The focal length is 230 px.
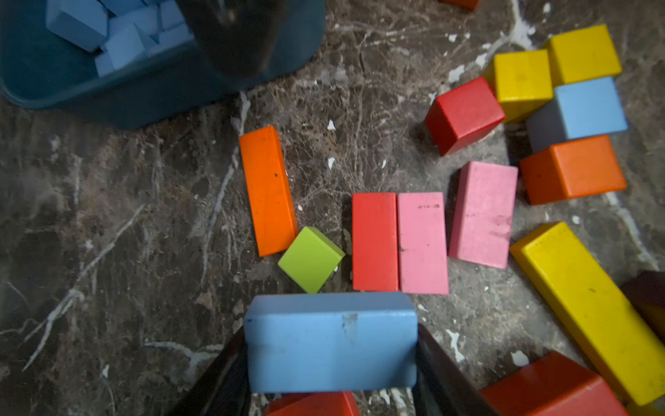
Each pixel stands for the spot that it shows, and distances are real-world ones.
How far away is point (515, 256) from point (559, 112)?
0.271ft

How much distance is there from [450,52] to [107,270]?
1.078 ft

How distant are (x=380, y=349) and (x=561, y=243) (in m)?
0.13

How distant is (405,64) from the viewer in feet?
0.60

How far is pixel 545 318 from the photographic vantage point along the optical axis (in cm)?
14.5

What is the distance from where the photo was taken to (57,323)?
0.666 ft

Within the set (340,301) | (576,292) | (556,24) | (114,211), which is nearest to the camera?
(340,301)

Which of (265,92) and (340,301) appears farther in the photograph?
(265,92)

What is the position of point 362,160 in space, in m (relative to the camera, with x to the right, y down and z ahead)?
(0.027, -0.029, 0.178)

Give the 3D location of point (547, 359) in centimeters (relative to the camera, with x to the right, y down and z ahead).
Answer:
(13.1, 8.8, 13.9)

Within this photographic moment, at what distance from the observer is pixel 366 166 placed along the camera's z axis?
17.7 centimetres

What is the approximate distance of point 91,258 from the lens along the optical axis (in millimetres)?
206

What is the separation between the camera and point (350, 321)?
8.1 cm

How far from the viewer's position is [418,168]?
0.17m

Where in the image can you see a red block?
(316, 405)

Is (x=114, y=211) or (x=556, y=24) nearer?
(x=556, y=24)

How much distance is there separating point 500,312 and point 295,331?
14.2cm

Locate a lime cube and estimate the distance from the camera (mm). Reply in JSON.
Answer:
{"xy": [311, 264], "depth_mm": 144}

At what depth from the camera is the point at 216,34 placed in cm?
6.6

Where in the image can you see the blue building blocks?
[108, 36]
